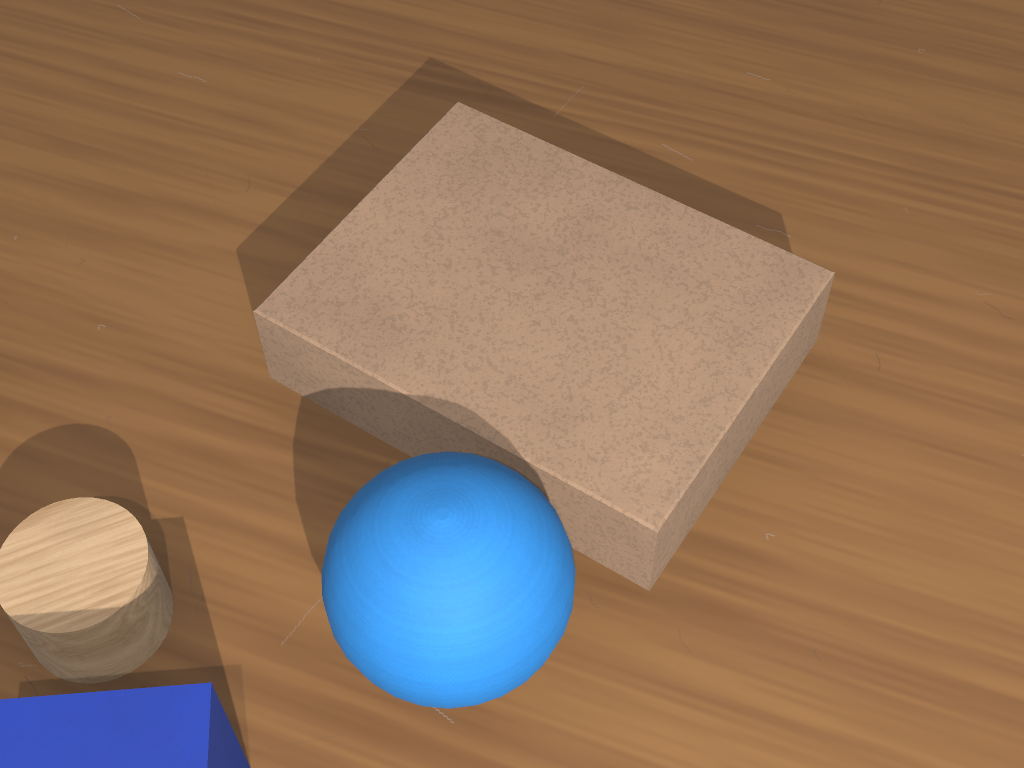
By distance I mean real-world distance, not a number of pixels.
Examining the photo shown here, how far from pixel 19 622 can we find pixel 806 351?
0.815ft

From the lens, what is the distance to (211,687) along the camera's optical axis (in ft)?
1.08

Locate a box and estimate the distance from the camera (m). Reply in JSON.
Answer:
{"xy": [549, 331], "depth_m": 0.414}

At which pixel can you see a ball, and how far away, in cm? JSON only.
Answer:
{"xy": [448, 580], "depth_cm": 33.6}

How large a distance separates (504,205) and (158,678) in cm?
17.7

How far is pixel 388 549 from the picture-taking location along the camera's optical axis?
1.118ft

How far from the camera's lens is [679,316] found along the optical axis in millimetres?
417

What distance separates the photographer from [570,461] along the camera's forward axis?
0.39 metres

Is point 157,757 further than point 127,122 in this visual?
No

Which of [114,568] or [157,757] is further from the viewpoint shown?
[114,568]

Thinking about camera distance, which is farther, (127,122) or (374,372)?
(127,122)

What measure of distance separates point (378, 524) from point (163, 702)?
2.57 inches

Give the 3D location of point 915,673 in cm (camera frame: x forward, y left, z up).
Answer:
(38.8, -11.2, -8.0)

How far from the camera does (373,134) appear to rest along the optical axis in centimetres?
51.4

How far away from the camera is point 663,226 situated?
1.438ft

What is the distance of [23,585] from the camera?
372 millimetres

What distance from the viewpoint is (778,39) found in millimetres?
541

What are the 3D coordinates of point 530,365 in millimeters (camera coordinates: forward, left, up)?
(407, -5, 5)

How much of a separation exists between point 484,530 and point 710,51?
0.27 meters
